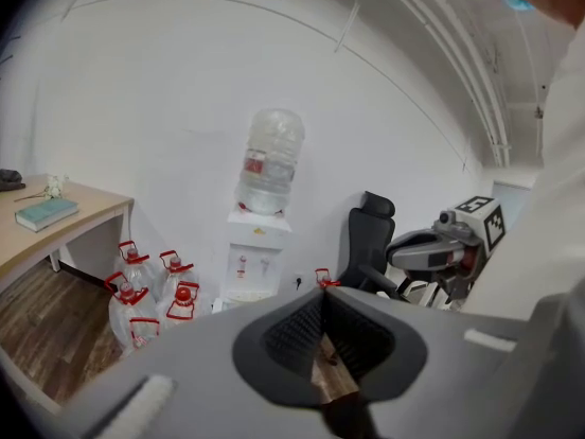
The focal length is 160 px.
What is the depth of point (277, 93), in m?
0.819
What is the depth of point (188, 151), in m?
0.693
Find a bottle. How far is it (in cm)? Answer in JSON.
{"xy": [277, 130], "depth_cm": 63.4}
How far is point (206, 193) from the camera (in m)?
0.774
